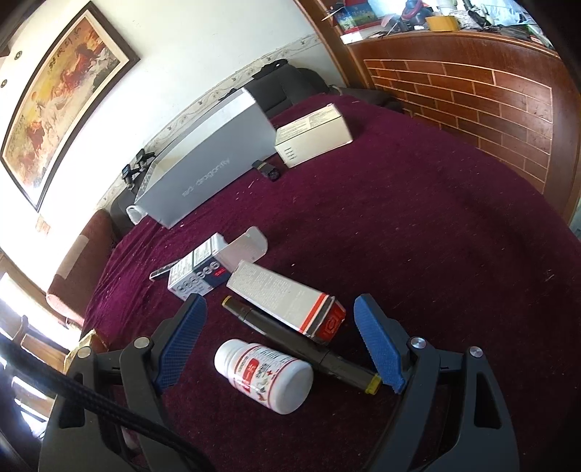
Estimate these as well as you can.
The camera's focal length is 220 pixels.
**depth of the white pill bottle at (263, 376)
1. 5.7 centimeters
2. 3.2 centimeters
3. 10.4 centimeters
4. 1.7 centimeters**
3

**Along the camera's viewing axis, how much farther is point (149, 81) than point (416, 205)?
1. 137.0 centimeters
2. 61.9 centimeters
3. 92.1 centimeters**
3

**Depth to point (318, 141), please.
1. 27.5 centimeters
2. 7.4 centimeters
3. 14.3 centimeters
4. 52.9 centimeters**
1

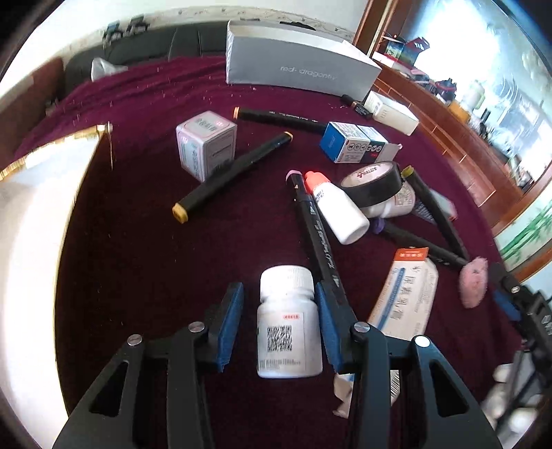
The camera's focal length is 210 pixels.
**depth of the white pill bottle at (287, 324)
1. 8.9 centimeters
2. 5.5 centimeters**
1

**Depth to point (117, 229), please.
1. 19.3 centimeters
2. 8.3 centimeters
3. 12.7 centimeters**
3

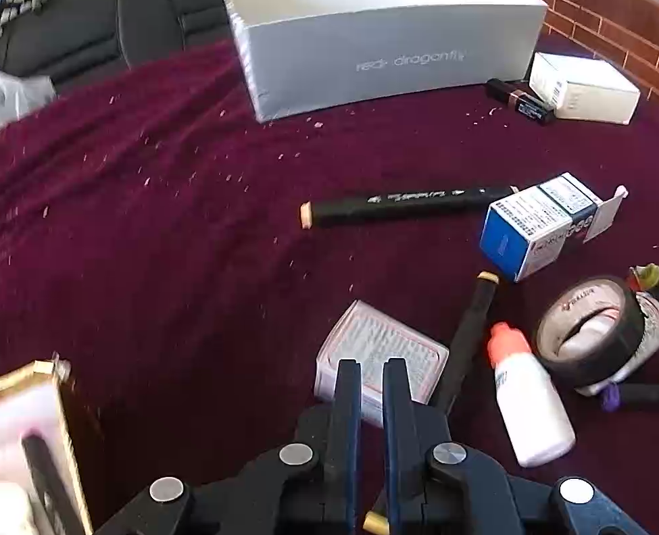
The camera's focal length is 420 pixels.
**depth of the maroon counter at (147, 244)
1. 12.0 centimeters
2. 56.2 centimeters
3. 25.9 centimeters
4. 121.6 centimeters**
3

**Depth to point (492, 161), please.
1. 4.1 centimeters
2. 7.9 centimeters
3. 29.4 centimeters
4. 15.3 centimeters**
3

